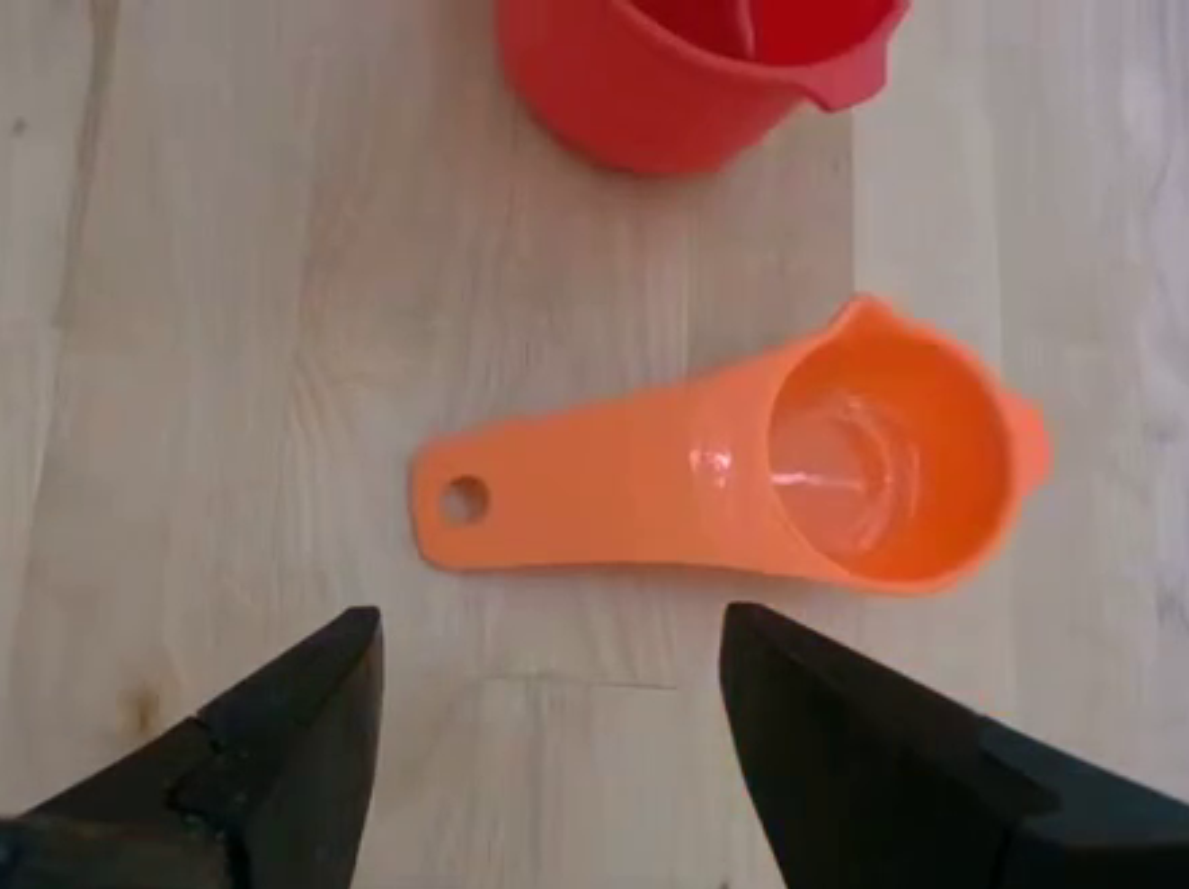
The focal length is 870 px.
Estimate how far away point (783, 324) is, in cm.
21.8
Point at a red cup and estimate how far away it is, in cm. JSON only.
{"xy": [667, 79], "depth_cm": 17.0}
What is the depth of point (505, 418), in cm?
19.7
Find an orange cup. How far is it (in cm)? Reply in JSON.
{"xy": [834, 462], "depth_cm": 20.6}
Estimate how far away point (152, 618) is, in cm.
17.3
